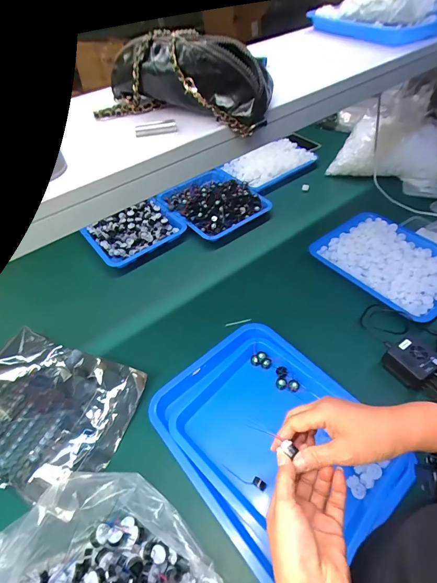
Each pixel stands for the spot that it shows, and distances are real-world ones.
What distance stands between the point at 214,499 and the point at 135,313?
53.4 cm

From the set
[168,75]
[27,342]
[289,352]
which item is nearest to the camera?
[168,75]

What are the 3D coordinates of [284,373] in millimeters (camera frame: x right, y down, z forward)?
(128, 161, 610)

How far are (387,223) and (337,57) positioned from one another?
40.1cm

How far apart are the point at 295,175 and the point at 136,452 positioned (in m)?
0.861

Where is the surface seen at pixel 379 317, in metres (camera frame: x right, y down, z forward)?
(0.360, 0.058, 0.700)

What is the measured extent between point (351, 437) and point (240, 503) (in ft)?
0.811

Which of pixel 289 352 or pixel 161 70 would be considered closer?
pixel 161 70

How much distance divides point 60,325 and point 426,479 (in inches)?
32.67

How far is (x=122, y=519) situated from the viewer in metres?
0.479

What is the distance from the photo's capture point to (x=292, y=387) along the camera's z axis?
0.598 metres

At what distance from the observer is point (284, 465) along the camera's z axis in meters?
0.327

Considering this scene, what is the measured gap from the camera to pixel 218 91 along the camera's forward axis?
382 millimetres

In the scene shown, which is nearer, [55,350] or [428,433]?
[428,433]

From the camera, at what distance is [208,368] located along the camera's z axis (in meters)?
0.634

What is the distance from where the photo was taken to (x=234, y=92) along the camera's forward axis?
38.3 centimetres

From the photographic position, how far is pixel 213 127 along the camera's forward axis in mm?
408

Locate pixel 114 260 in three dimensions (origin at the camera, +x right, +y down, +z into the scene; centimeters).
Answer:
(-29.0, -8.6, 86.7)

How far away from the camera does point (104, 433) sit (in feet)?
1.898

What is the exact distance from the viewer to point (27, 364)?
64.6 centimetres

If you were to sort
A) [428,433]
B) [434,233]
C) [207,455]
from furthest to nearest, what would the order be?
[434,233] → [207,455] → [428,433]

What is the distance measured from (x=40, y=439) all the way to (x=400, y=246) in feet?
2.951

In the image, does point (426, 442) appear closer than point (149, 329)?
Yes
